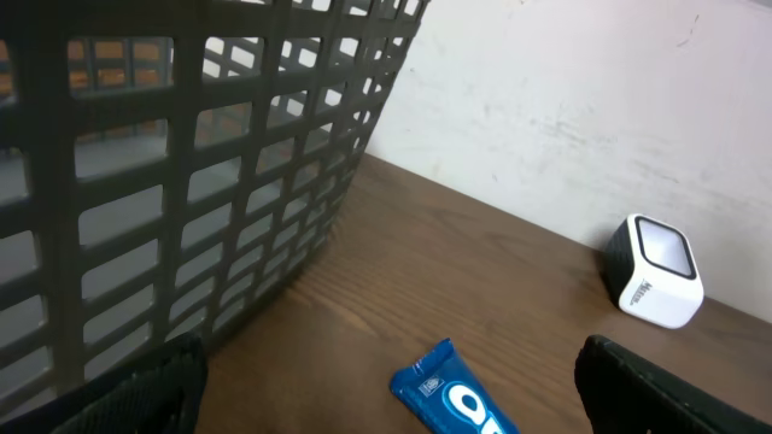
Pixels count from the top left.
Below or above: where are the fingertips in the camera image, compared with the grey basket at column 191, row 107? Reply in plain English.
The fingertips appear below the grey basket at column 191, row 107 in the camera image.
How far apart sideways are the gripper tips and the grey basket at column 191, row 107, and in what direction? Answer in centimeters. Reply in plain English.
For the fingers to line up with the grey basket at column 191, row 107, the hand should shift 5.8 centimeters to the left.
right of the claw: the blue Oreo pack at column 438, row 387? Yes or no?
Yes
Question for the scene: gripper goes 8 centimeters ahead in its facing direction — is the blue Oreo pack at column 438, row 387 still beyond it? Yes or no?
Yes
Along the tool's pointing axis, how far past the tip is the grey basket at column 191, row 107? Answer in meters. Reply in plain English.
The remaining forward travel before the fingers are even with the grey basket at column 191, row 107 is 0.048 meters.
